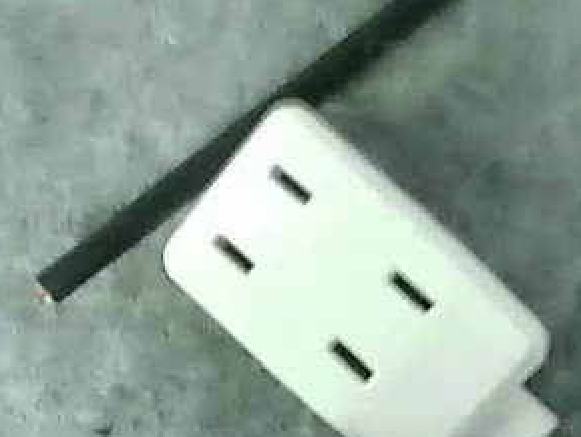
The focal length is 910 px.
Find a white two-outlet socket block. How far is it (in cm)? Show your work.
Position in the image: (304, 250)
Endpoints: (297, 397), (447, 231)
Size in pixels = sqrt((447 - 297)^2 + (397 - 231)^2) = 224 px
True size ≈ 2.9 cm
Depth = focal length * true size / size in pixels = 910 * 2.9 / 224 = 11.8 cm
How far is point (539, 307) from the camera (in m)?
0.135
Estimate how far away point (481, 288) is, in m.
0.115
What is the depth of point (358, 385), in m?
0.120
